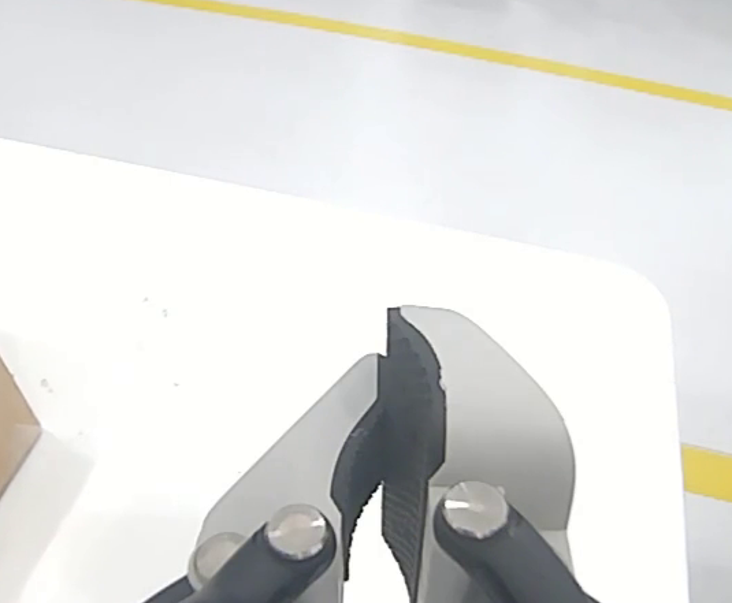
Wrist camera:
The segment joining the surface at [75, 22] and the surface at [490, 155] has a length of 1.40 meters.
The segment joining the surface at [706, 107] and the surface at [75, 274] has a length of 2.09 meters.
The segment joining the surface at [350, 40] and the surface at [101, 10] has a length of 0.83 meters.
